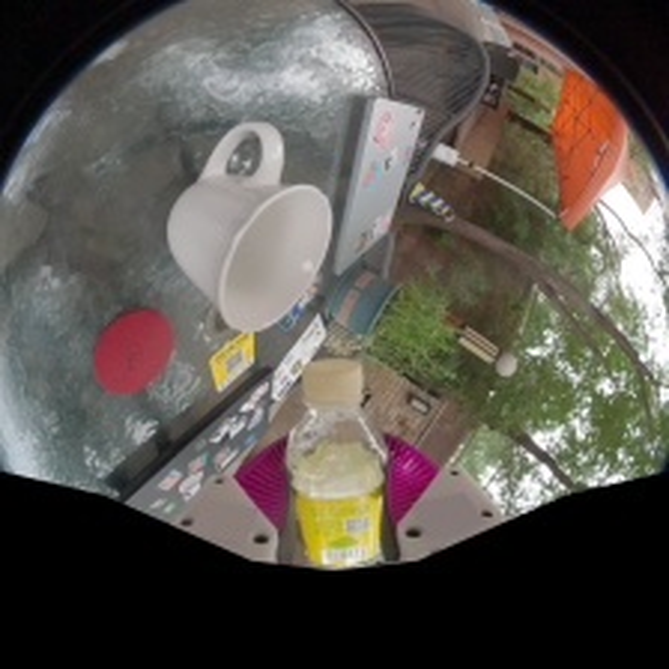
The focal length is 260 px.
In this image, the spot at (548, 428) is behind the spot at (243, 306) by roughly 2.155 m.
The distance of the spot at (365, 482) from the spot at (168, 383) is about 0.250 m.
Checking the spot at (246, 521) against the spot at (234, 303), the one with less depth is the spot at (246, 521).
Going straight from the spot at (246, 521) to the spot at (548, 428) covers 3.763 m.
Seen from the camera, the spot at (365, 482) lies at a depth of 0.098 m.
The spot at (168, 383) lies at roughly 0.246 m from the camera.
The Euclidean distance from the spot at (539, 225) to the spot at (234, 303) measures 3.890 m.
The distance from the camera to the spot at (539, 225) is 2.447 m.
